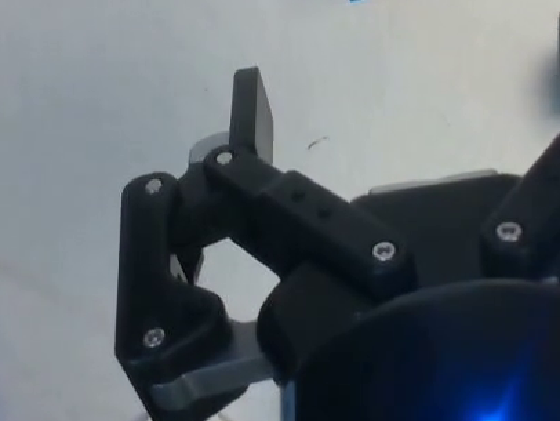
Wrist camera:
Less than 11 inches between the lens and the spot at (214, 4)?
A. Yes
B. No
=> B
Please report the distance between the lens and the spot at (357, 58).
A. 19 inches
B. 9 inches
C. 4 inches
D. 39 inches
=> A
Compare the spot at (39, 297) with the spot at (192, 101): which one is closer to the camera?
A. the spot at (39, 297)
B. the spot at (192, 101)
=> B
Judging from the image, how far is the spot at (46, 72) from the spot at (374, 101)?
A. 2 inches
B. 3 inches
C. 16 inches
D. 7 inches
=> D
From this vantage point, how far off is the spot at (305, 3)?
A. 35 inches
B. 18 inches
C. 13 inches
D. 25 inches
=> B
